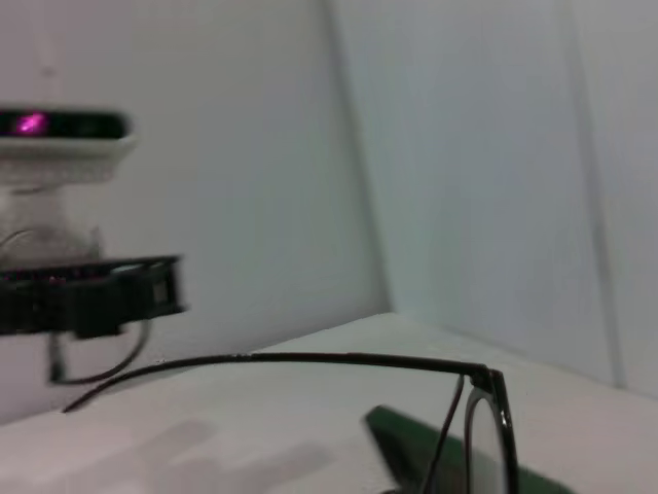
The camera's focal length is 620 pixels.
Which lies at the greater depth: the spot at (x=642, y=361) or the spot at (x=525, y=280)?
=> The spot at (x=525, y=280)
Which lies at the greater depth: the spot at (x=572, y=234) or the spot at (x=262, y=54)?
=> The spot at (x=262, y=54)
Which lies at the greater depth: the spot at (x=463, y=275) or the spot at (x=526, y=176)?
=> The spot at (x=463, y=275)
Can you measure the spot at (x=526, y=176) to the spot at (x=642, y=361)? No need to be exact. Write numbers in words.
=> Nineteen centimetres
I'd like the distance from the camera to the spot at (x=559, y=409). No need to be exact. Write numbers in words.
=> Fifty-seven centimetres
What is the distance between the spot at (x=463, y=275) and the spot at (x=262, y=54), measured point to point? No need to be exact. Write numbers in words.
=> Thirty-eight centimetres
